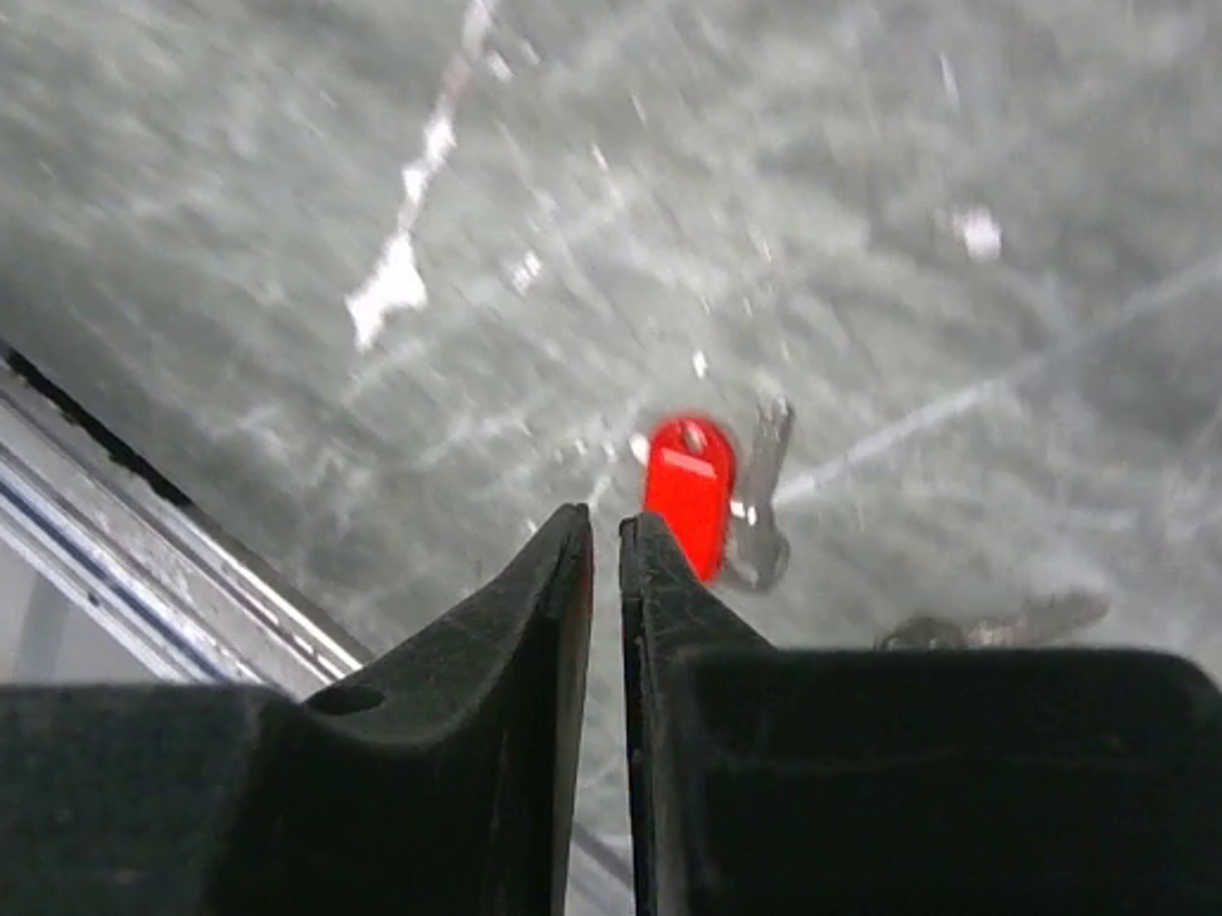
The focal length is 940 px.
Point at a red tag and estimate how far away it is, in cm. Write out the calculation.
Position in the image: (691, 459)
Edges: (647, 493), (730, 500)
Size in pixels = √((730 − 647)² + (500 − 493)²) = 83 px
Actual size ≈ 2.2 cm
Distance = focal length × actual size ÷ size in pixels = 940 × 2.2 ÷ 83 = 24.9 cm
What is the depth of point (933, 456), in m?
0.203
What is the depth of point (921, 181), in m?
0.183
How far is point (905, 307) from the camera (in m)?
0.194
